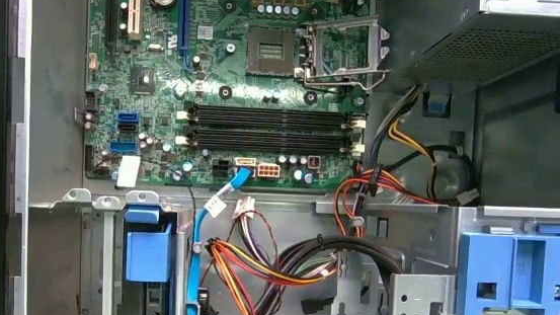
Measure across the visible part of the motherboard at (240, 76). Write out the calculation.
True span ~ 23.8 cm
Endpoints: (87, 72), (366, 80)
Span in pixels = sqrt((366 - 87)**2 + (80 - 72)**2) = 279 px
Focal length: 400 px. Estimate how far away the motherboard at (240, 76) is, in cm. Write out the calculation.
Distance from the camera = focal length * true span / span in pixels = 400 * 23.8 / 279 = 34.1 cm
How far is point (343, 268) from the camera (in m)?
0.316
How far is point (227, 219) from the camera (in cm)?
36.0
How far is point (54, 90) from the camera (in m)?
0.288
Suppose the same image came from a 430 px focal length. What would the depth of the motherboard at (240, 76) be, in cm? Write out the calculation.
Distance from the camera = focal length * true span / span in pixels = 430 * 23.8 / 279 = 36.7 cm
